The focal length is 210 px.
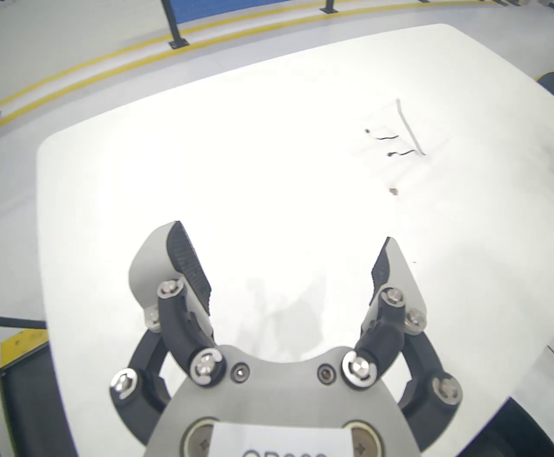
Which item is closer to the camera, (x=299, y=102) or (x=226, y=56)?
(x=299, y=102)

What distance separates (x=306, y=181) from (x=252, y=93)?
8.06 inches

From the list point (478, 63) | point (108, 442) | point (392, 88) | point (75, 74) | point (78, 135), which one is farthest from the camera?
point (75, 74)

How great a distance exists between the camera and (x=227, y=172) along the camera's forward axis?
0.281 metres

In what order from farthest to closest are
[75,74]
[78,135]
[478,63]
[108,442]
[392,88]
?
[75,74] → [478,63] → [392,88] → [78,135] → [108,442]

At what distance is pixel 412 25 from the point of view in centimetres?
192.6

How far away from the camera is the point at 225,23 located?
1.643m

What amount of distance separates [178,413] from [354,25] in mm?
2731

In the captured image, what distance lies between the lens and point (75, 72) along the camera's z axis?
1416 millimetres

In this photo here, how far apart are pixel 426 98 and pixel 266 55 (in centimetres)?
169.8

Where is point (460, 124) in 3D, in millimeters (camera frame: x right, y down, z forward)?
(302, -177, 331)

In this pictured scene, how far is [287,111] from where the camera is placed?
0.332m

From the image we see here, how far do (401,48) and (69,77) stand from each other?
2241 mm

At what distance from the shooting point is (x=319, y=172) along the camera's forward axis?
0.928 ft

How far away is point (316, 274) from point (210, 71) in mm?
1842

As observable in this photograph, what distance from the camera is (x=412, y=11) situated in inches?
81.52

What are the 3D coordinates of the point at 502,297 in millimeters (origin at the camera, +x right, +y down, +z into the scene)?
(248, 78, 213)

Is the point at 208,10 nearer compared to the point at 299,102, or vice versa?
the point at 299,102

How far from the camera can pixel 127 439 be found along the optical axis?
0.528 ft

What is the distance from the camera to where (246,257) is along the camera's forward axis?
0.761ft

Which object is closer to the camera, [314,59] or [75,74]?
[314,59]

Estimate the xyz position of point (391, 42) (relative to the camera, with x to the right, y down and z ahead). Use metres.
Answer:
(0.250, -0.430, 0.444)
